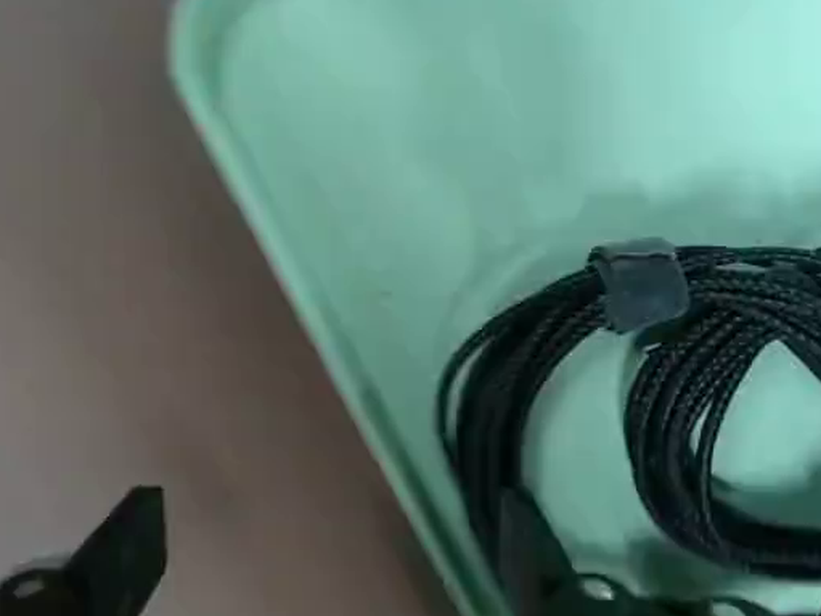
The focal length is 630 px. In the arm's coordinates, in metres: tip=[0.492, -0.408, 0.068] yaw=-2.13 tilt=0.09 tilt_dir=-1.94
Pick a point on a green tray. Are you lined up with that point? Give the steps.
Green tray: at (442, 98)
Going straight down, the gripper lands at: (333, 419)
Gap right in the image: about 0.037 m
Gap up in the image: about 0.112 m
Image right, in the arm's axes = (cos(yaw), sin(yaw)) = (cos(-2.13), sin(-2.13)) = (-0.531, -0.848)
Image up, in the arm's axes = (-sin(yaw), cos(yaw)) = (0.848, -0.531)
Move = gap right * image right + gap up * image up = 0.037 * (-0.531, -0.848) + 0.112 * (0.848, -0.531) = (0.075, -0.091) m
Target = tip + move = (0.492, -0.408) + (0.075, -0.091) = (0.567, -0.499) m
Length of the move = sqrt(0.075^2 + (-0.091)^2) = 0.118 m
Lined up (within 0.02 m)? 0.118 >= 0.02, so no
